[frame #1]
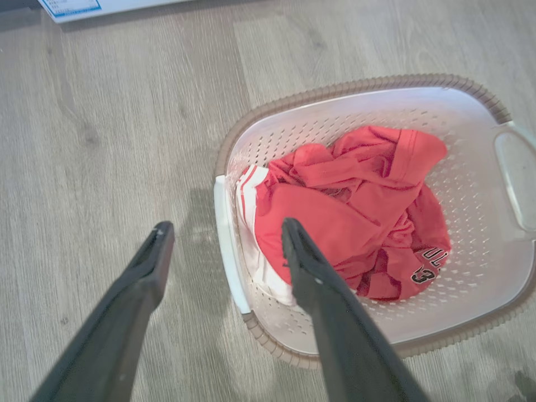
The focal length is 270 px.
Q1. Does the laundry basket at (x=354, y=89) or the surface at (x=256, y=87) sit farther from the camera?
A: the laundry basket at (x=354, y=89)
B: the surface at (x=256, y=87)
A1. B: the surface at (x=256, y=87)

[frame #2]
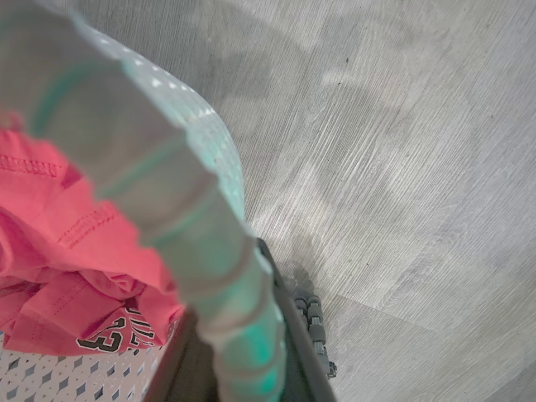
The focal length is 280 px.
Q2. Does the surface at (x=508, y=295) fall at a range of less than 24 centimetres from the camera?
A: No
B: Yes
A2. A: No

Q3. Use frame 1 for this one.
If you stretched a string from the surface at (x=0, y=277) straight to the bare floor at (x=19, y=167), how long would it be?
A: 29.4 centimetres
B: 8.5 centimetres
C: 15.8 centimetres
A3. C: 15.8 centimetres

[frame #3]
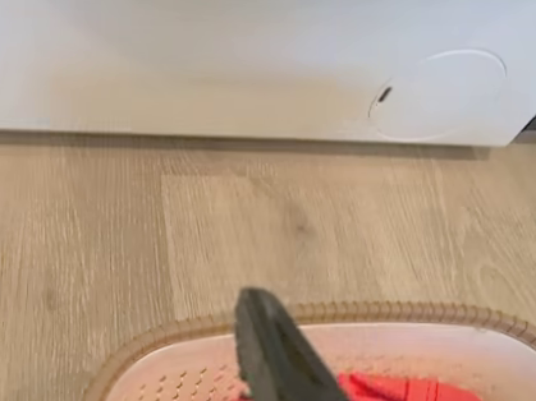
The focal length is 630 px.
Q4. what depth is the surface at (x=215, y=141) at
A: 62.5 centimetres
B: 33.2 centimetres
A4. A: 62.5 centimetres

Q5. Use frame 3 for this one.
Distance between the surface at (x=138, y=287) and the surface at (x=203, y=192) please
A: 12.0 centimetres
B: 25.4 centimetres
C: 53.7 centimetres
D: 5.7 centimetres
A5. A: 12.0 centimetres

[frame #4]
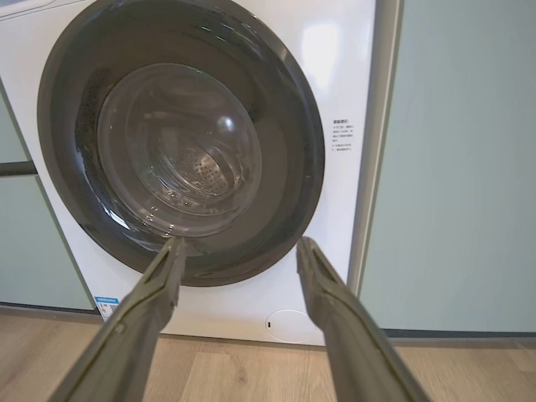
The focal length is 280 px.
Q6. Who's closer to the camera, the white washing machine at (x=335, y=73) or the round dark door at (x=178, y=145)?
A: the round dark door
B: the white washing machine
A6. B: the white washing machine

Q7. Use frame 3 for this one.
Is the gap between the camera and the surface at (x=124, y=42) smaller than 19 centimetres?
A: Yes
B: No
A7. B: No

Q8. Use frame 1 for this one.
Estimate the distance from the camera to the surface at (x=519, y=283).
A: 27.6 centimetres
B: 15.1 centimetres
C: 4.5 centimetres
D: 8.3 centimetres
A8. A: 27.6 centimetres

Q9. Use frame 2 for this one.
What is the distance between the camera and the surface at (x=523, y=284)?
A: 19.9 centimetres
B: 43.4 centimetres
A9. B: 43.4 centimetres

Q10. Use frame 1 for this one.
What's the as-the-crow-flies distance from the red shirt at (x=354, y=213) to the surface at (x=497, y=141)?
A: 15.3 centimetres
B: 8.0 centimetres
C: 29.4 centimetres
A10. A: 15.3 centimetres

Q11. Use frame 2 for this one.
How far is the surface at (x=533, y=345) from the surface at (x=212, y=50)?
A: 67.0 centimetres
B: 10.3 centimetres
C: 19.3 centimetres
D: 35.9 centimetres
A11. A: 67.0 centimetres

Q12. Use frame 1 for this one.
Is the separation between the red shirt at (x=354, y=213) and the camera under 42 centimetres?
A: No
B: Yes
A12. B: Yes

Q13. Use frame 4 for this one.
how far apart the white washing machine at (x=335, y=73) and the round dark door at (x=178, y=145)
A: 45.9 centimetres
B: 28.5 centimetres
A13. B: 28.5 centimetres

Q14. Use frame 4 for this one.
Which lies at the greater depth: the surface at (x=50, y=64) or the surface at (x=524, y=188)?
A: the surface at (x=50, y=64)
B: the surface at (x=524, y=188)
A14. B: the surface at (x=524, y=188)

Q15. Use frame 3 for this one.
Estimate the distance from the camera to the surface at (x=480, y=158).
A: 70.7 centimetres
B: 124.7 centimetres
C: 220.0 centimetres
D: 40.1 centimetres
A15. A: 70.7 centimetres

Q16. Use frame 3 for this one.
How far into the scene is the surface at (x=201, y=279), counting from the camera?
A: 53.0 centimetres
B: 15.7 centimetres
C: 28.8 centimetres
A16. A: 53.0 centimetres

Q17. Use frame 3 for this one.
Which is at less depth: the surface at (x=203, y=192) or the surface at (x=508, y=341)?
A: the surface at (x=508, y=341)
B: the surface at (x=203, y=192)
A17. A: the surface at (x=508, y=341)

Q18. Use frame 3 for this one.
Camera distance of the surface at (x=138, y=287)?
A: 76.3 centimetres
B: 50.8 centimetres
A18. B: 50.8 centimetres

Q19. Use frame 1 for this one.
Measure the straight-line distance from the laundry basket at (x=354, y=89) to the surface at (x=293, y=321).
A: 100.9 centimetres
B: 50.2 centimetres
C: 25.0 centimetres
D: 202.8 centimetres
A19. C: 25.0 centimetres

